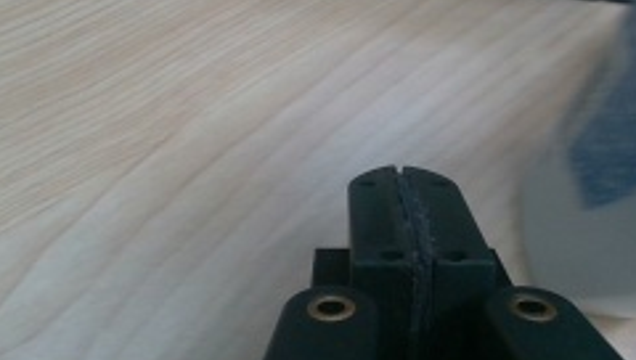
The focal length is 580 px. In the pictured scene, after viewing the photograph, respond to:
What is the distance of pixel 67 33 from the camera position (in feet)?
0.545

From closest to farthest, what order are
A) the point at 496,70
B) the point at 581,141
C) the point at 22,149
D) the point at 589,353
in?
the point at 589,353, the point at 581,141, the point at 22,149, the point at 496,70

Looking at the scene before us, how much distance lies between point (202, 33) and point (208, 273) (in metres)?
0.074

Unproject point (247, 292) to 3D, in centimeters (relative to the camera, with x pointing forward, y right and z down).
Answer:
(13.0, -1.6, 2.5)

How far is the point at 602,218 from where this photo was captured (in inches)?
4.26

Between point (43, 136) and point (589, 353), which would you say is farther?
point (43, 136)

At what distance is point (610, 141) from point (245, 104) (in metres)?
0.091

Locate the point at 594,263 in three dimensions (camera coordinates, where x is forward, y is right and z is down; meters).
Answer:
(0.111, 0.055, 0.017)

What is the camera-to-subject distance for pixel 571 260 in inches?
4.68

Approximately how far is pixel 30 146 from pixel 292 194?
0.067 m

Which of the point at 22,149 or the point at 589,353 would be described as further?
the point at 22,149

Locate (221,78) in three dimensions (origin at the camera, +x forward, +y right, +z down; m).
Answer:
(0.161, -0.026, -0.028)

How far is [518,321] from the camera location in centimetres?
6.9

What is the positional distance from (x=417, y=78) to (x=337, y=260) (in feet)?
0.289

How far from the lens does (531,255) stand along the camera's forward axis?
134 millimetres

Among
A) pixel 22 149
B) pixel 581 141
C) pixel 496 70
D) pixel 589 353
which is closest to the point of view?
pixel 589 353

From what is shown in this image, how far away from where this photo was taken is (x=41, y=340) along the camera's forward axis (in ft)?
0.402

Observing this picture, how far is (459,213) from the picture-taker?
9.2cm

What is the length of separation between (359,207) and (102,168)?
78 mm

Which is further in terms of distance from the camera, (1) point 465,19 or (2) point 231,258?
(1) point 465,19

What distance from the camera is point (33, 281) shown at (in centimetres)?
12.9

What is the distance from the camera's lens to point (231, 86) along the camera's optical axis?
0.160 m

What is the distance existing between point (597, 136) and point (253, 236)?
0.257 ft
